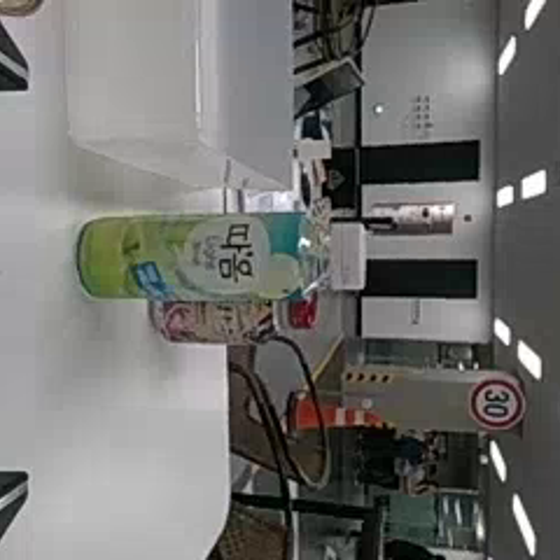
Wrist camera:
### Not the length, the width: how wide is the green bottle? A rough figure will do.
52 millimetres

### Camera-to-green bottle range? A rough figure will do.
303 millimetres

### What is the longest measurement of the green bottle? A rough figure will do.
165 millimetres

